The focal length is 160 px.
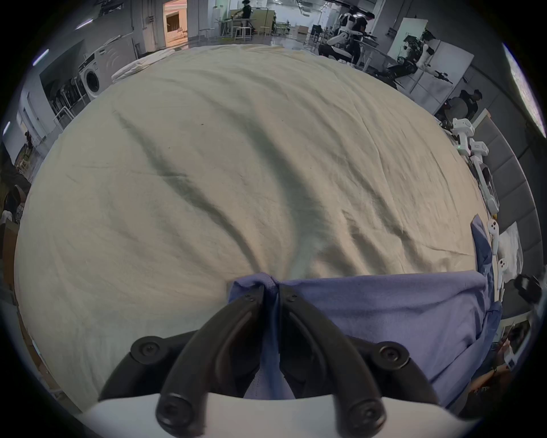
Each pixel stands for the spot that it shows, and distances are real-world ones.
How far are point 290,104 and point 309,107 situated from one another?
27mm

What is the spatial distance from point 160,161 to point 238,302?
13.1cm

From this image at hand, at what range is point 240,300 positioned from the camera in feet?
0.266

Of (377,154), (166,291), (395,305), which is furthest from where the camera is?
(377,154)

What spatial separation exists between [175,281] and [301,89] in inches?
11.24

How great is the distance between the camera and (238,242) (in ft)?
0.325

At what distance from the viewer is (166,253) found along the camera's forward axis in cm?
8.9

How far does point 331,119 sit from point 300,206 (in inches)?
5.40

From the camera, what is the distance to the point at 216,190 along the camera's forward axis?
0.362ft

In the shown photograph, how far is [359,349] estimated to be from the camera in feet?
0.157

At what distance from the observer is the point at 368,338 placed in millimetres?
93

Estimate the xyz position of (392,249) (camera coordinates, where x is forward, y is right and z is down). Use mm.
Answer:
(112, 101, 25)

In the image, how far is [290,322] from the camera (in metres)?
0.070

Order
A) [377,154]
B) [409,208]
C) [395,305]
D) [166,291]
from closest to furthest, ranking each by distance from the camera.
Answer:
[166,291]
[395,305]
[409,208]
[377,154]

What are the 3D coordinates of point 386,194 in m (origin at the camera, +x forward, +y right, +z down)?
(0.134, 0.111, -0.024)

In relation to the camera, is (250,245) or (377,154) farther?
(377,154)

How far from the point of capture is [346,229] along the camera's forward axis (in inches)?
4.42

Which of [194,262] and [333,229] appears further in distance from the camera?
[333,229]

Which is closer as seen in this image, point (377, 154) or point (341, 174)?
point (341, 174)

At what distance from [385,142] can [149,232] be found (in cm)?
28.2

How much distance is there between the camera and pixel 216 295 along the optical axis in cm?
8.5

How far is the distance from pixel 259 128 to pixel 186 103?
11.7 centimetres

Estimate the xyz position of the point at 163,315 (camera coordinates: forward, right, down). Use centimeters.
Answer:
(7.4, -6.9, 6.1)
